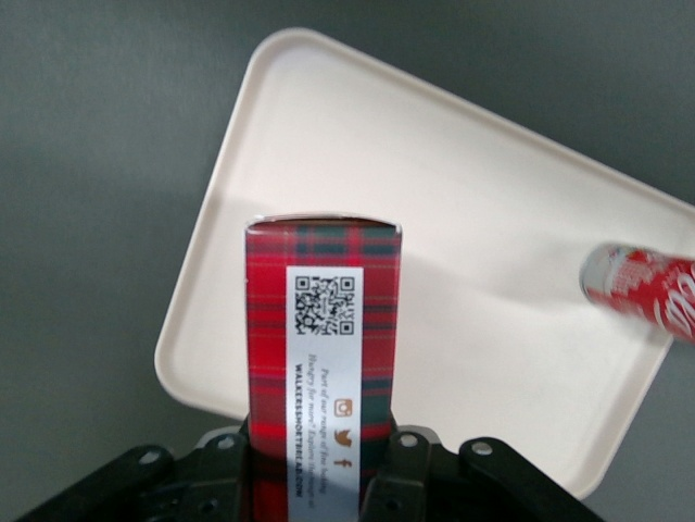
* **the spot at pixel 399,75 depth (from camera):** 27.4 cm
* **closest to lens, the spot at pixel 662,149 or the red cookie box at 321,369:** the red cookie box at 321,369
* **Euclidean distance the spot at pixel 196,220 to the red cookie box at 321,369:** 19.8 cm
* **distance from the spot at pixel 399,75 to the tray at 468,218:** 10.8 cm
